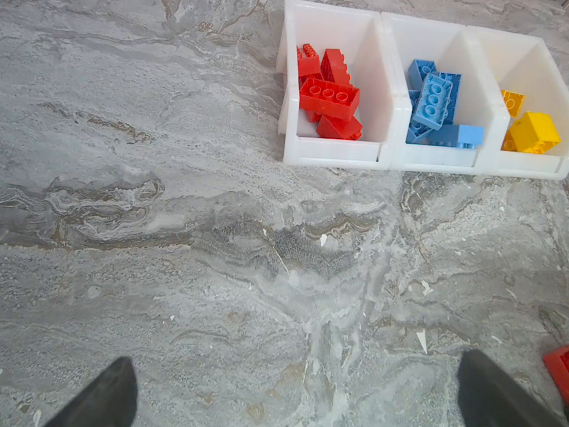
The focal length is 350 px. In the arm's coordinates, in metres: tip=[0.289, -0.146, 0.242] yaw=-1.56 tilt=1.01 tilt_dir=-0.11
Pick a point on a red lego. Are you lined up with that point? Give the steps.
Red lego: pixel (566, 363)
Going straight down, the gripper lands at: (243, 390)
Offset right in the picture ≈ 0.308 m
Offset up in the picture ≈ 0.018 m
Picture right, in the arm's axes = (cos(yaw), sin(yaw)) = (cos(-1.56), sin(-1.56)) = (0.011, -1.000)
Picture up, in the arm's axes = (-sin(yaw), cos(yaw)) = (1.000, 0.011)
Move = offset right · picture right + offset up · picture up = 0.308 · (0.011, -1.000) + 0.018 · (1.000, 0.011) = (0.021, -0.308) m
Target = tip + move = (0.289, -0.146) + (0.021, -0.308) = (0.310, -0.454) m
Length of the move = √(0.021² + (-0.308)²) = 0.309 m
Lined up (within 0.02 m)? 0.309 ≥ 0.02, so no
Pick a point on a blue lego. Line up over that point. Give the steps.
Blue lego: pixel (432, 104)
Going straight down, the gripper lands at: (243, 390)
Offset right in the picture ≈ 0.195 m
Offset up in the picture ≈ 0.265 m
Picture right, in the arm's axes = (cos(yaw), sin(yaw)) = (cos(-1.56), sin(-1.56)) = (0.011, -1.000)
Picture up, in the arm's axes = (-sin(yaw), cos(yaw)) = (1.000, 0.011)
Move = offset right · picture right + offset up · picture up = 0.195 · (0.011, -1.000) + 0.265 · (1.000, 0.011) = (0.267, -0.192) m
Target = tip + move = (0.289, -0.146) + (0.267, -0.192) = (0.556, -0.338) m
Length of the move = √(0.267² + (-0.192)²) = 0.329 m
Lined up to begin with (within 0.02 m)? 0.329 ≥ 0.02, so no
